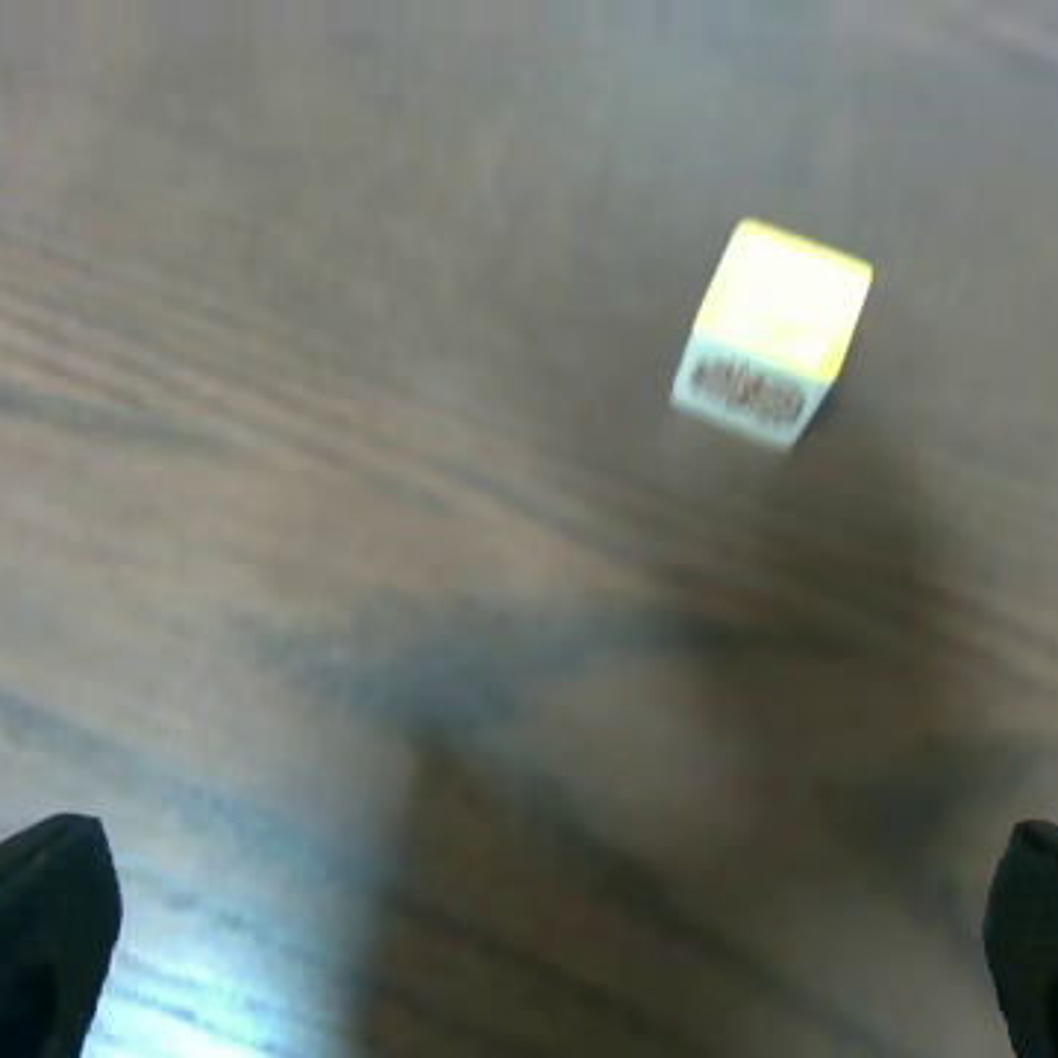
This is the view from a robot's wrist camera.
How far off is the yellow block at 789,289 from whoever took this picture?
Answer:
Roughly 19.2 cm.
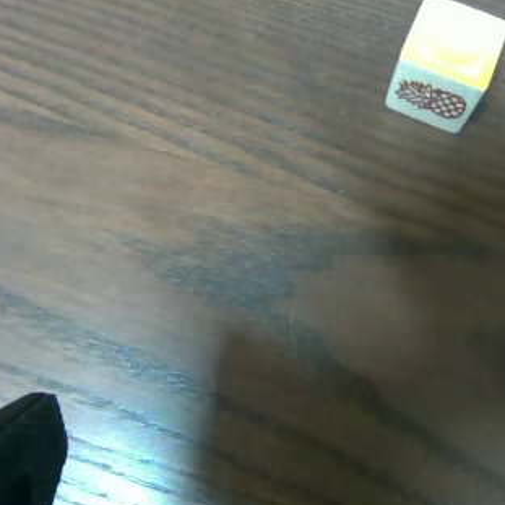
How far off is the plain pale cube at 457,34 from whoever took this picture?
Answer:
Roughly 17.1 cm.
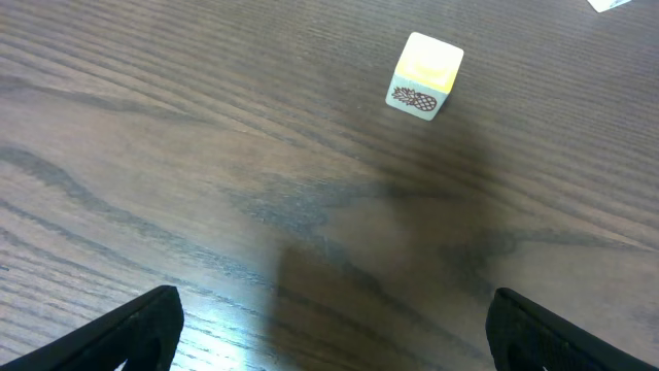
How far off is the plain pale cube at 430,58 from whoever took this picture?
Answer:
Roughly 17.1 cm.
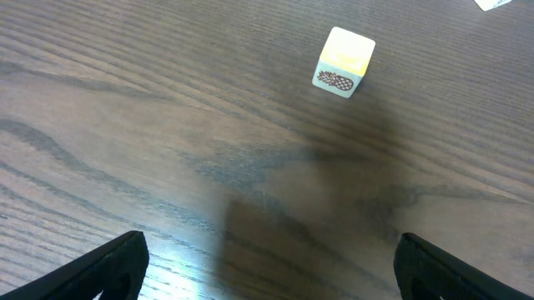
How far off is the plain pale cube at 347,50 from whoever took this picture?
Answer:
Roughly 17.1 cm.
